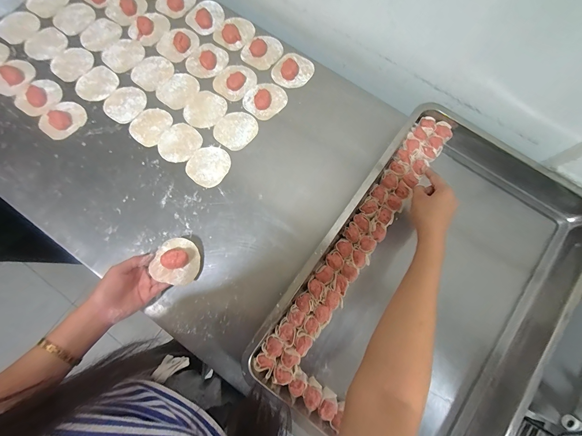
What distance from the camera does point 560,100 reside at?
463 millimetres

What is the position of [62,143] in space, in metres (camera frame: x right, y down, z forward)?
(-0.468, -0.153, 0.570)

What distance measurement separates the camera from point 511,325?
489mm

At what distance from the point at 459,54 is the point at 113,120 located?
2.194 feet

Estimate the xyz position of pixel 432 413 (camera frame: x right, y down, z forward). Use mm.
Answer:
(230, 319, 454)

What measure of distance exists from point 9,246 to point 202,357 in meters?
0.74

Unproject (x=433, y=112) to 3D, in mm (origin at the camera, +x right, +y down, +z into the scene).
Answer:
(281, -207, 548)

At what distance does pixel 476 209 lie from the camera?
2.242ft

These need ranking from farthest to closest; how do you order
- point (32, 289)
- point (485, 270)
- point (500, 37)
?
point (32, 289)
point (485, 270)
point (500, 37)

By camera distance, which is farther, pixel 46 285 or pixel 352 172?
pixel 46 285

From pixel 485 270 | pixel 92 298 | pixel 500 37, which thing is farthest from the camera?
pixel 485 270

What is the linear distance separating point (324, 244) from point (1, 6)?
0.90m

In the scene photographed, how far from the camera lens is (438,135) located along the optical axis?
1.743 feet

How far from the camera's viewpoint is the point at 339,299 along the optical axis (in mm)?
466

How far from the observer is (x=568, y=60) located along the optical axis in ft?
1.42

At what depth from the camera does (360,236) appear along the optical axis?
0.49 meters

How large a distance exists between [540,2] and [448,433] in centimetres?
67.8

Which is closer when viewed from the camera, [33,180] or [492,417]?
[492,417]

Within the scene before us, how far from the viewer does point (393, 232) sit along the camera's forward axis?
60.7cm

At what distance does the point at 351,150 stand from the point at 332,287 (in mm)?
279

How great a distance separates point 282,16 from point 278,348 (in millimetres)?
659

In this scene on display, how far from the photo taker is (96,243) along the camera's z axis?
0.52m

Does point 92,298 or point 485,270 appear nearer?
point 92,298
